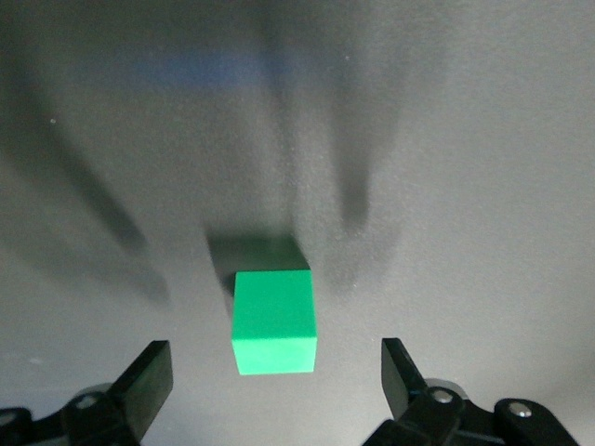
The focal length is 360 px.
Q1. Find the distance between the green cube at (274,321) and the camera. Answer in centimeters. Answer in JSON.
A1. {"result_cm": 15.2}

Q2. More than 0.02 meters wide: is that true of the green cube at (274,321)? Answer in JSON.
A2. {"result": true}

